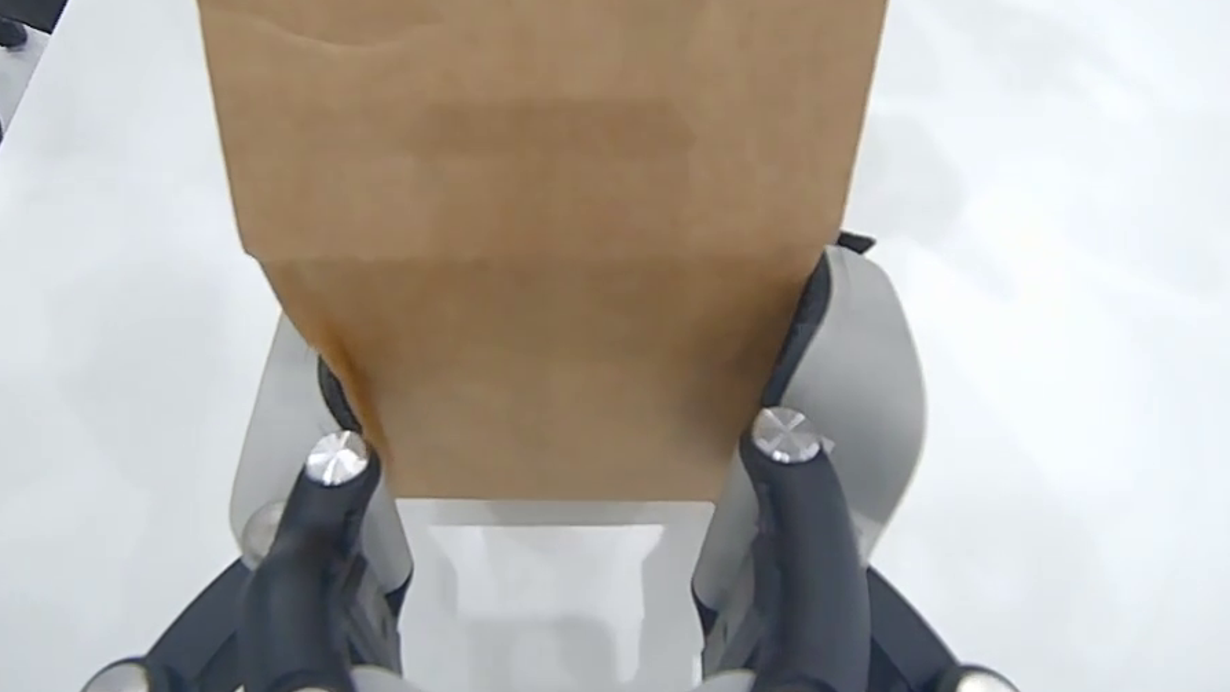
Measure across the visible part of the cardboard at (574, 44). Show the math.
Physical size ≈ 8.0 cm
Opposite edges: (205, 44), (877, 44)
Size in pixels = 877 - 205 = 672 px
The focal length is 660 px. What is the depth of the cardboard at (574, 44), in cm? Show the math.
Depth = focal length × physical size / size in pixels = 660 × 8.0 / 672 = 7.9 cm
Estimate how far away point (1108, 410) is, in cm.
17.3
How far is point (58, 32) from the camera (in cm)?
27.9
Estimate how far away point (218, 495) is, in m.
0.187
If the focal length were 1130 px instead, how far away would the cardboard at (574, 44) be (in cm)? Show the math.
Depth = focal length × physical size / size in pixels = 1130 × 8.0 / 672 = 13.5 cm
